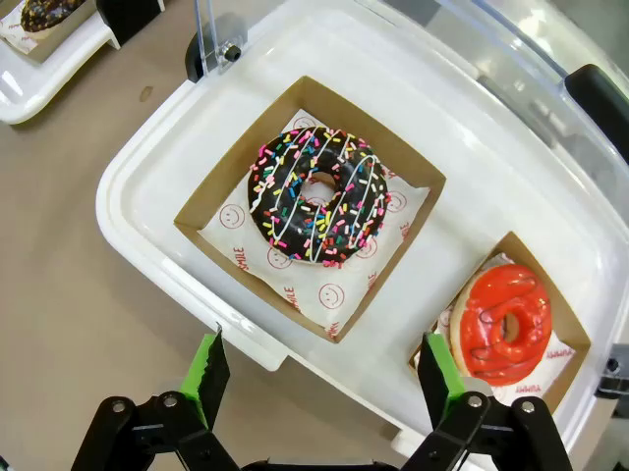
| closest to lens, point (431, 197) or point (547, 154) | point (431, 197) |
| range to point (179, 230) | 0.208 metres |
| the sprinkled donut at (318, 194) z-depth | 0.241 metres |
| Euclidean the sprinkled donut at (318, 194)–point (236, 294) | 0.088 metres |
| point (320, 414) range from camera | 0.238 metres |
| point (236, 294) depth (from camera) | 0.231 metres |
